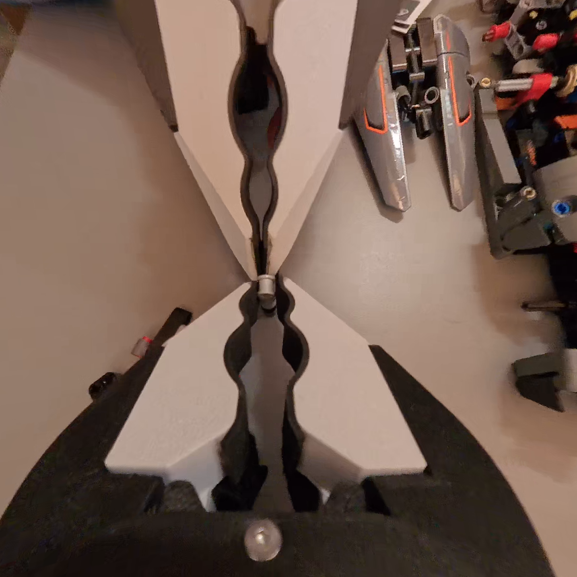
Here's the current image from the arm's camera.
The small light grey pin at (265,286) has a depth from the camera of 14 cm.
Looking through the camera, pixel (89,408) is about 7 cm away.
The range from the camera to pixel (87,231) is 19 cm.
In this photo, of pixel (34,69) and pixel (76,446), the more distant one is pixel (34,69).
